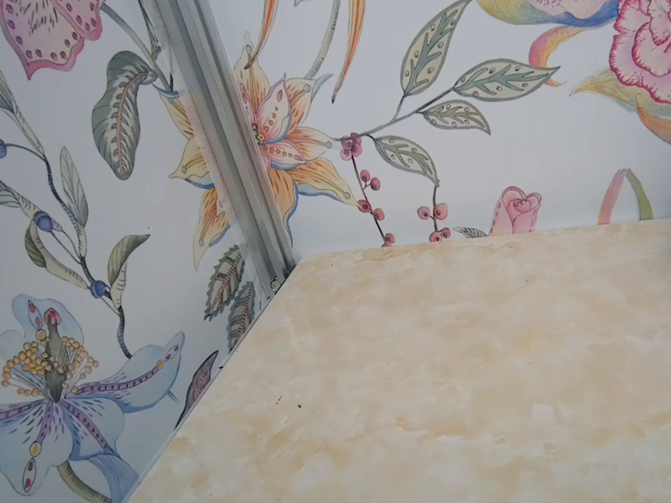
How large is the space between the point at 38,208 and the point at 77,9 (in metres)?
0.151

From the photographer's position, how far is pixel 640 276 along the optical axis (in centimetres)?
34.1

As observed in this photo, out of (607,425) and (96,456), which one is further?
(96,456)

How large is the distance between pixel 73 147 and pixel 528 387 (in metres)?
0.361

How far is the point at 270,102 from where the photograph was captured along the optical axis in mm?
518

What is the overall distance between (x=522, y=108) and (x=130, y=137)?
1.129ft

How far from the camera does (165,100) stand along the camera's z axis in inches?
18.82

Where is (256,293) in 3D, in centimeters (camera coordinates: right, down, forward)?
(-8.8, 4.8, 57.1)

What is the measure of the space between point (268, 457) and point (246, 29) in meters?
0.376

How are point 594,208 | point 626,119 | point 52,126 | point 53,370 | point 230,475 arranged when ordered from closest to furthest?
point 230,475, point 53,370, point 52,126, point 626,119, point 594,208

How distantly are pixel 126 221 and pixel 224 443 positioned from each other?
0.198 meters

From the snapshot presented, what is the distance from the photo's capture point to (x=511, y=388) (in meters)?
0.285

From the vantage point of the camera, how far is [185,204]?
483 millimetres

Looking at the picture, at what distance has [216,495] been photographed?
286mm

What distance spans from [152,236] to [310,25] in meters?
0.231

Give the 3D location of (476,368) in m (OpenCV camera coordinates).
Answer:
(0.097, 0.075, 0.310)

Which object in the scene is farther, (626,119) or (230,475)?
(626,119)

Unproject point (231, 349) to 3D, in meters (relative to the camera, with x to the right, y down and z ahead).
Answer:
(-0.107, 0.100, 0.520)

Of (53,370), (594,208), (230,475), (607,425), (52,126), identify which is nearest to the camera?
(607,425)

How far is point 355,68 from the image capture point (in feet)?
1.556

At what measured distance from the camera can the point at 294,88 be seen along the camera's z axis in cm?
50.3

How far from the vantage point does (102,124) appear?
16.25 inches

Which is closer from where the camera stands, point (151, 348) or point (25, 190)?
point (25, 190)
